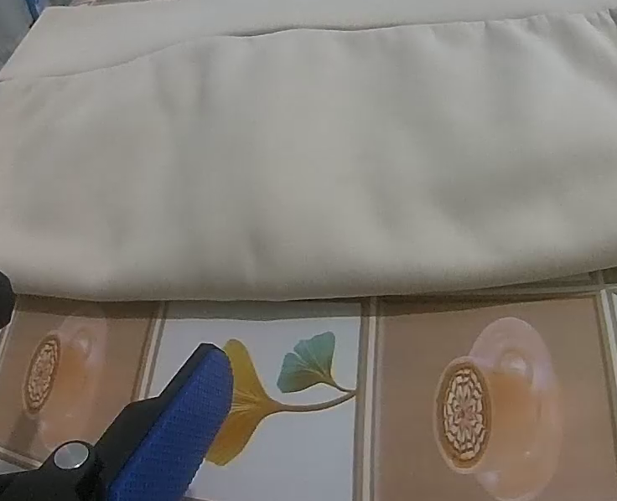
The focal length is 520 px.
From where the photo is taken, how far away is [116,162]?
0.253 m

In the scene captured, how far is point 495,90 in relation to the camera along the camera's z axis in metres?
0.223

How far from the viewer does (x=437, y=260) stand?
0.652 ft

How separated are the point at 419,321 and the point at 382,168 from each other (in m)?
0.066

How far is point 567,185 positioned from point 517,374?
0.082m

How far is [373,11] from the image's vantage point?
27.9 centimetres

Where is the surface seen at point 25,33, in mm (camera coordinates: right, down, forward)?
(-983, -661, 1413)

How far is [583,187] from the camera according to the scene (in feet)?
0.631

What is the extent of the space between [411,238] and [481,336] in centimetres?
4.9

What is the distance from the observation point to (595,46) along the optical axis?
0.226 meters

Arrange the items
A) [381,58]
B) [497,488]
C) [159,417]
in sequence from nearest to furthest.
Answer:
[159,417] → [497,488] → [381,58]

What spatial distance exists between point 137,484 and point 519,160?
0.191 meters

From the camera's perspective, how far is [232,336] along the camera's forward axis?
22.0 centimetres

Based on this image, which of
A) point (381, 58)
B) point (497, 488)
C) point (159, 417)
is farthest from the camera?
point (381, 58)

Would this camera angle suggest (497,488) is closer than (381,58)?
Yes

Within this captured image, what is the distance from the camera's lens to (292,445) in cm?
19.0

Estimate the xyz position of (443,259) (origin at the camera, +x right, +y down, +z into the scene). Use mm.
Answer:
(53, 4, 199)

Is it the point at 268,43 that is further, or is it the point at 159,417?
the point at 268,43

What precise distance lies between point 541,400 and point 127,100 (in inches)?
9.98

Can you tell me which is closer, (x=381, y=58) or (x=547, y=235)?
(x=547, y=235)

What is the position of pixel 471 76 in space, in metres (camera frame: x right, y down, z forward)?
(0.077, -0.084, 0.230)

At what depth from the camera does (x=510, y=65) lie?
228mm

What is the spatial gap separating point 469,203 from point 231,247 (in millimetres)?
100
